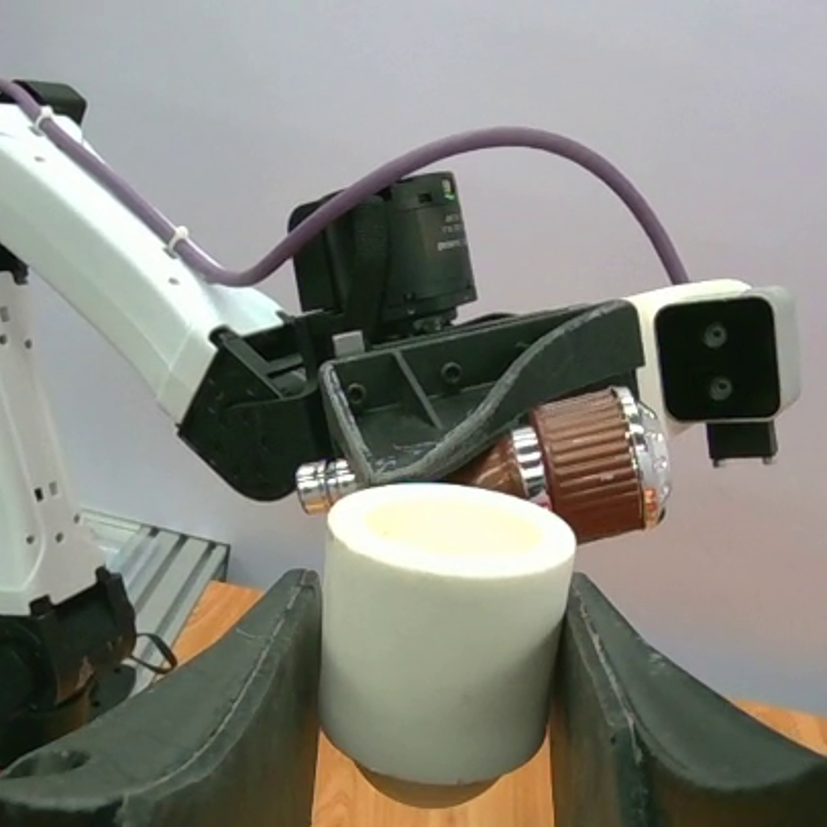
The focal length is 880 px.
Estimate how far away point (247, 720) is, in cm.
8.5
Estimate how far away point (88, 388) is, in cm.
82.0
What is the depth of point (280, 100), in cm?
69.6
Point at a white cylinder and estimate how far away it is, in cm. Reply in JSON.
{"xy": [467, 683], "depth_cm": 10.8}
